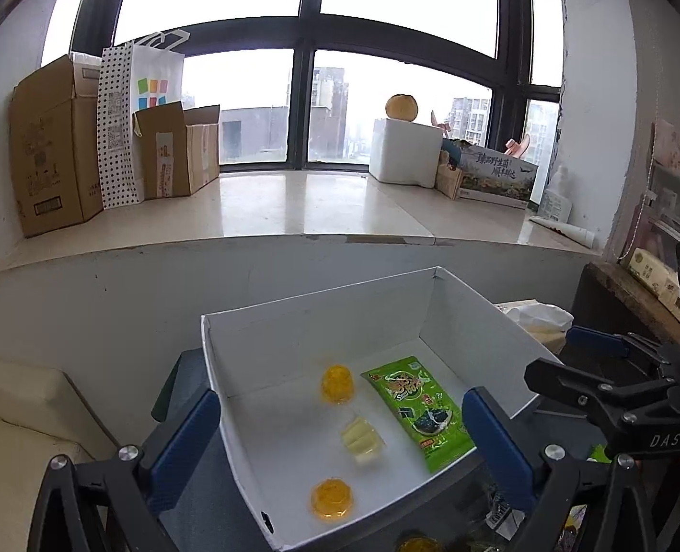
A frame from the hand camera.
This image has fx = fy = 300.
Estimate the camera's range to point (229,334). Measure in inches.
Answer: 10.4 in
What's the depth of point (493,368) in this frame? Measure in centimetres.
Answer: 30.0 cm
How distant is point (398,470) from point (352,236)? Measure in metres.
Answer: 0.305 m
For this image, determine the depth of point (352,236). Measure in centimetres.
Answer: 41.4 cm
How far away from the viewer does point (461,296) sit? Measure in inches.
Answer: 13.3 in
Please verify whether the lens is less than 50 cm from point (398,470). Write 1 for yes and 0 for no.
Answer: 1
